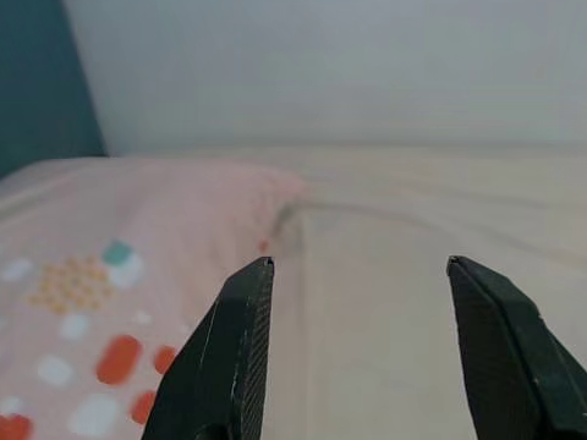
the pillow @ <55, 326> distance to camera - 14.1 inches.
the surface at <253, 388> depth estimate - 3.2 inches.
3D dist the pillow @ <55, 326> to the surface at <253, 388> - 12.8 inches.
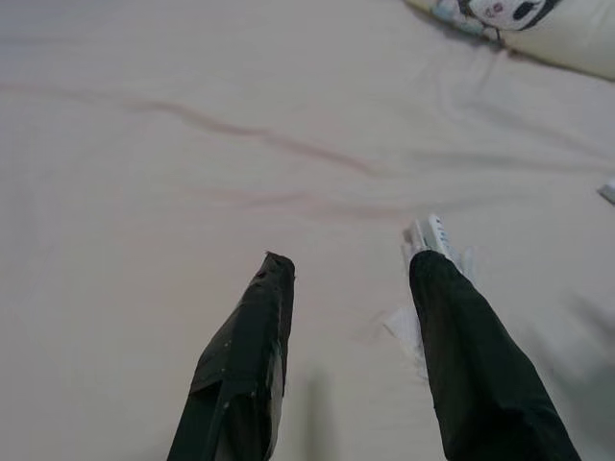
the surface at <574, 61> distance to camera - 19.0 inches.
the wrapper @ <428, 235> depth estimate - 12.7 inches.
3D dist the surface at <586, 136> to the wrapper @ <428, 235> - 9.2 inches.
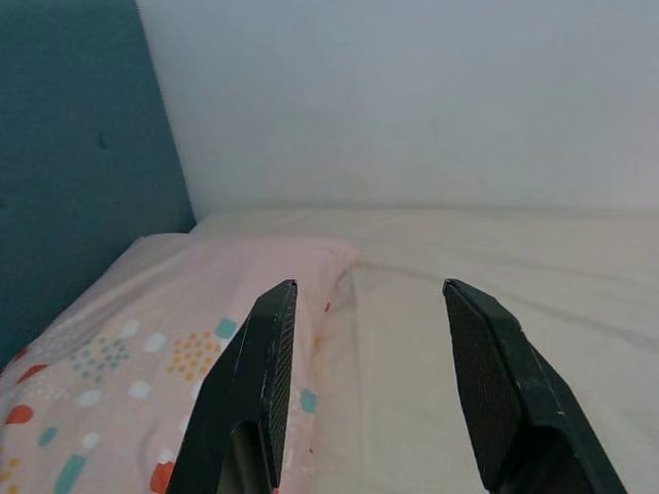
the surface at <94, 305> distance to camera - 20.1 inches.
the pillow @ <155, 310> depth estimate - 19.1 inches.
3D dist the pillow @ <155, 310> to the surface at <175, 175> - 19.6 inches.
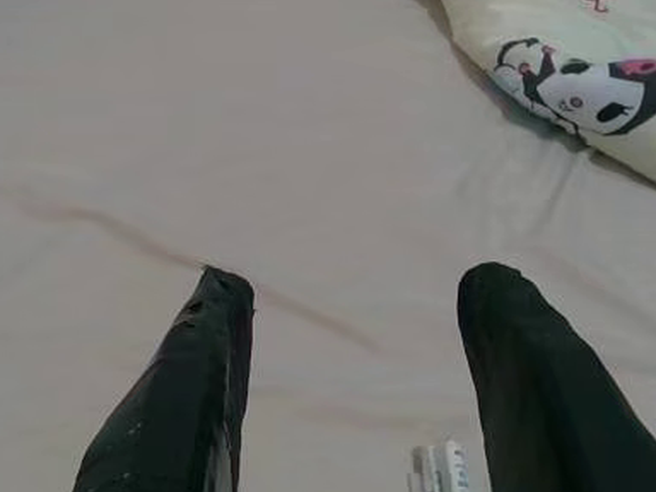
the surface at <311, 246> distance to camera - 21.6 inches.
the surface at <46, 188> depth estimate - 22.1 inches.
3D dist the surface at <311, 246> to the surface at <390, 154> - 5.4 inches.
